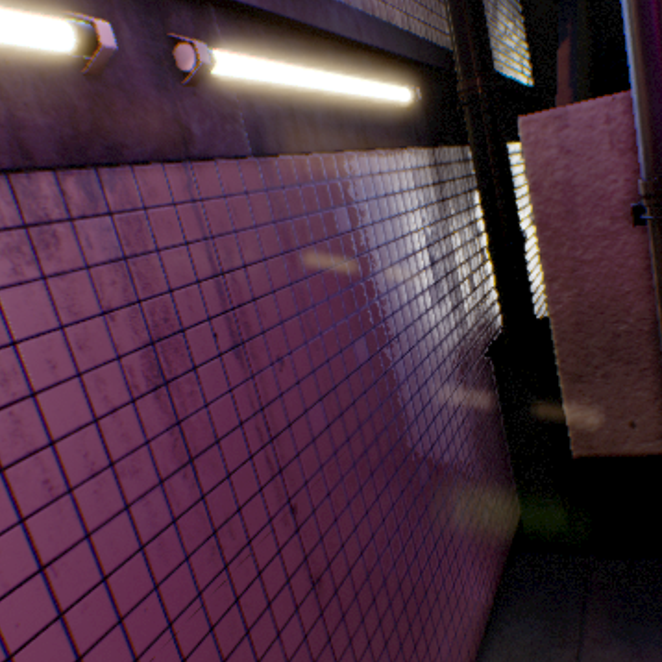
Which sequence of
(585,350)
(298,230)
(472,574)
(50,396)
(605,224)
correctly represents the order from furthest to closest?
(472,574), (585,350), (605,224), (298,230), (50,396)

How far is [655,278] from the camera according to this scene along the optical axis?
2661mm

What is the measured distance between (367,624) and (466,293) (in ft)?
9.31

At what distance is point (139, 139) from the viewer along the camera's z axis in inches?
80.2

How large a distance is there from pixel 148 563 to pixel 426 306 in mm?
2643

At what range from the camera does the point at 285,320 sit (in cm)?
264

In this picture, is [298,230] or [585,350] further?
[585,350]

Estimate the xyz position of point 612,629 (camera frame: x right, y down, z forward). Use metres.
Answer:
(2.05, 2.17, 4.02)

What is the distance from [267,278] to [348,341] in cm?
70

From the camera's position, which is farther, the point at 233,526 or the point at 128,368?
the point at 233,526

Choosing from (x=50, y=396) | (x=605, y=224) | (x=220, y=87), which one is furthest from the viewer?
(x=605, y=224)

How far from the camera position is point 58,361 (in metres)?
1.74

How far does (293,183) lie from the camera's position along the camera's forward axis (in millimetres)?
2809

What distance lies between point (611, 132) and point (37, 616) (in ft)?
10.1

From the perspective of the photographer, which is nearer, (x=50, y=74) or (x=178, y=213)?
(x=50, y=74)

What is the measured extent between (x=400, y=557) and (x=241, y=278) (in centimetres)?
191

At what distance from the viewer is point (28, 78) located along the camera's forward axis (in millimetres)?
1737

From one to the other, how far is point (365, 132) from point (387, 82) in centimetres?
62

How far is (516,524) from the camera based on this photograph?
18.2 ft

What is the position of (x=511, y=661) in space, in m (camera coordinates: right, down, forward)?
(1.30, 2.35, 4.07)

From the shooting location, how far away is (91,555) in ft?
5.77

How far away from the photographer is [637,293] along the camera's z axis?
10.1 feet

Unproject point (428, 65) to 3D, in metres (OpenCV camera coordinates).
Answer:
(0.76, -2.01, 4.40)
